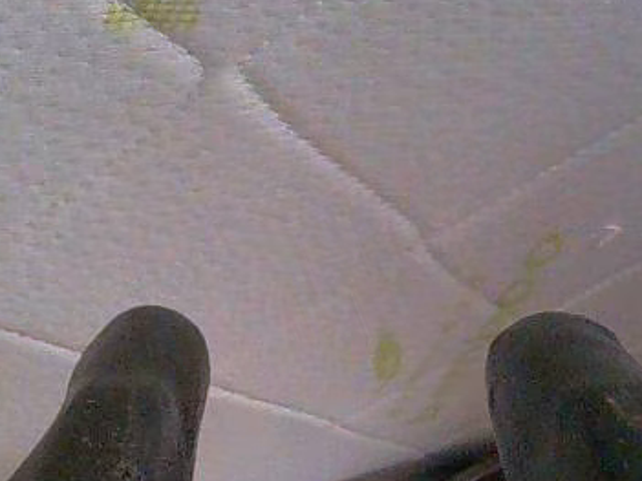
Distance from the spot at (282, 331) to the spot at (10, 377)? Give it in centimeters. Best guess: 8.4 cm.
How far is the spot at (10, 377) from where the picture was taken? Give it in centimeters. The depth is 21.4 cm.
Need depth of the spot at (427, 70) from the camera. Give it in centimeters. About 16.5 cm.
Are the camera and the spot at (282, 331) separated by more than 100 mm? yes
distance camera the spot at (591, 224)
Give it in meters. Looks like 0.239 m.
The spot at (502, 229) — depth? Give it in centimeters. Roughly 22.7 cm.
